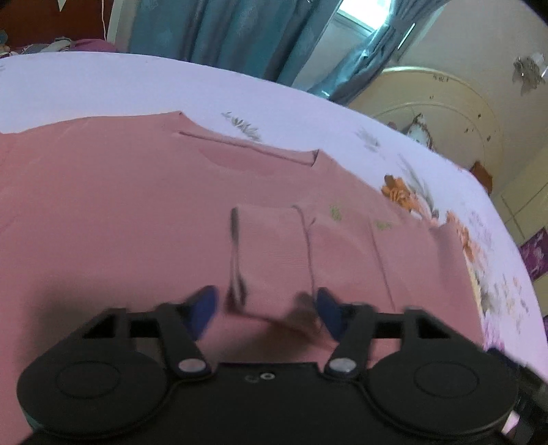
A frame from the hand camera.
Query: Compare the depth of the flowered bedsheet seen at 171,86 and the pink long-sleeved shirt seen at 120,205; which is closer to the camera?
Result: pink long-sleeved shirt
Query: what is distance of the spot at 125,148 to the camera
Give it in centimetres. Leave out the unit.
Result: 17.2
Query: What's the distance to the spot at 401,177 from the camera position? Give it in centimetres. Leave out the unit.
Result: 34.2
